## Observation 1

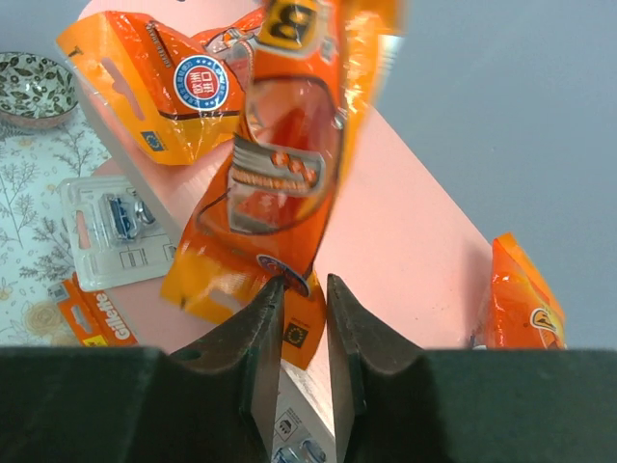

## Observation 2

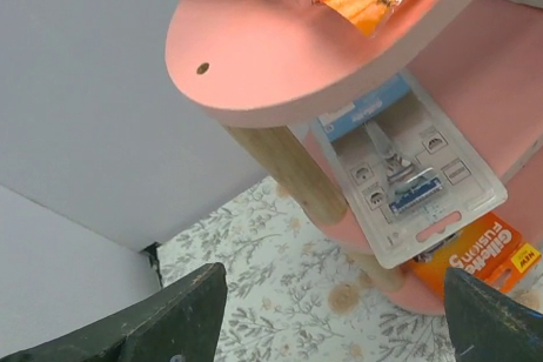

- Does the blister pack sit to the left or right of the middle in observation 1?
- left
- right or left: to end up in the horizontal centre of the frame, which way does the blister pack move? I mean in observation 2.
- left
